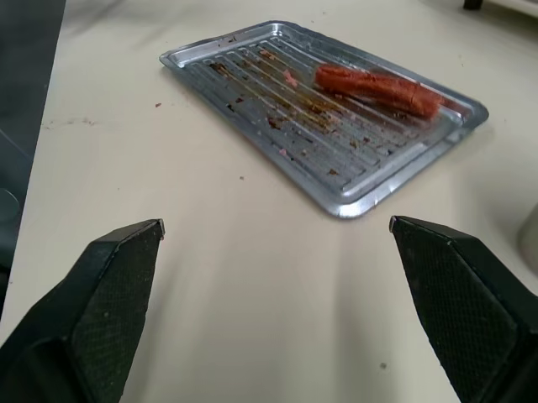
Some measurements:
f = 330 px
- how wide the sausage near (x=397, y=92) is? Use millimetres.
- It measures about 20 mm.
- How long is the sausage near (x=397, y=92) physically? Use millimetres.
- Maybe 94 mm.
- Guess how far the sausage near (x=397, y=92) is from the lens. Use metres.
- Approximately 0.233 m.
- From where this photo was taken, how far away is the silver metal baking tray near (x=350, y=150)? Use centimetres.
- The depth is 22.0 cm.
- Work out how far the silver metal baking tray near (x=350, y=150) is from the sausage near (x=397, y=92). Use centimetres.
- Roughly 5.8 cm in a straight line.
